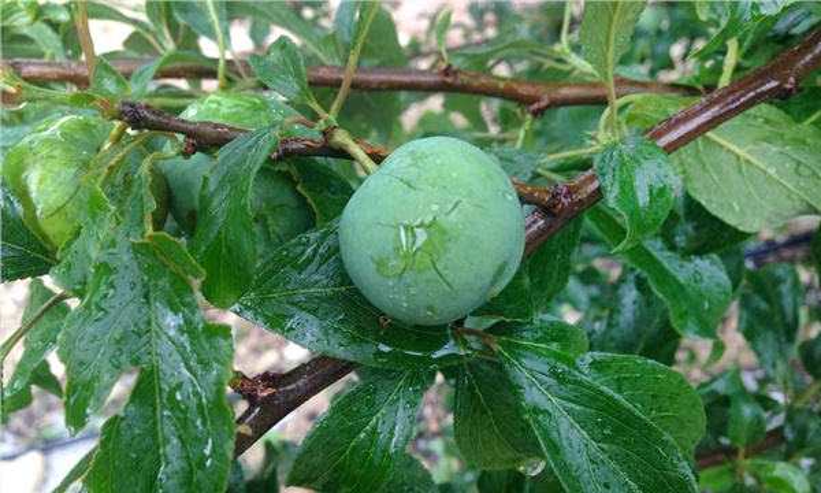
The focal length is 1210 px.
From the image, the width of the green leaf at (x=335, y=308) is estimated at 2.8 cm.
Based on the photo, the length of the fruit stem at (x=350, y=148) is estimated at 1.4 cm.
The width of the unripe fruit at (x=433, y=232) is 3.8 cm.
The physical width of the light green leaf at (x=636, y=185) comes out to 1.7 cm.
